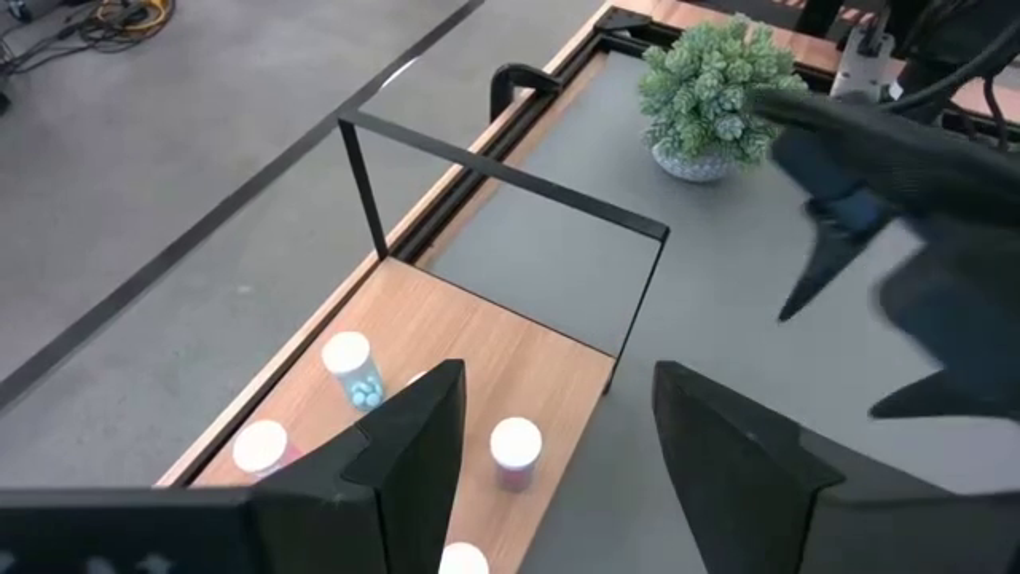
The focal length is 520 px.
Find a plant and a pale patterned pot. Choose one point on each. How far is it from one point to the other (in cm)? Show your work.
Plant: pixel (724, 61), depth ≈ 43.2 cm
Pale patterned pot: pixel (703, 169), depth ≈ 49.4 cm
Offset in the image plane ≈ 7.7 cm
Depth offset = 49.4 - 43.2 = 6.2 cm
Total distance = √(offset in the image plane² + depth offset²) = √(7.7² + 6.2²) = 9.9 cm
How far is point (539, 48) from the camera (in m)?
2.12
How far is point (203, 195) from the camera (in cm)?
166.2
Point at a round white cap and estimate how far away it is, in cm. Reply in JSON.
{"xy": [260, 444], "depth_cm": 26.3}
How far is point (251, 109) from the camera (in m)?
1.91
